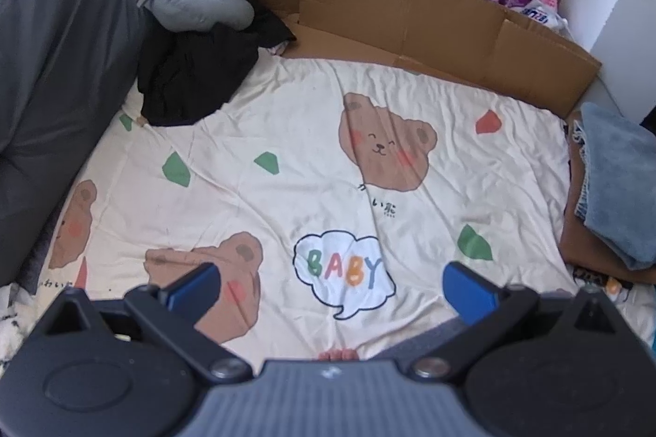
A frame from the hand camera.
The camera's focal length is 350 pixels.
width of the brown bear at 389,147 in scene:
17 cm
the brown bear at 389,147 depth value:
61 cm
less depth (the cardboard box at 345,10 vs the blue garment at 623,195):
the blue garment
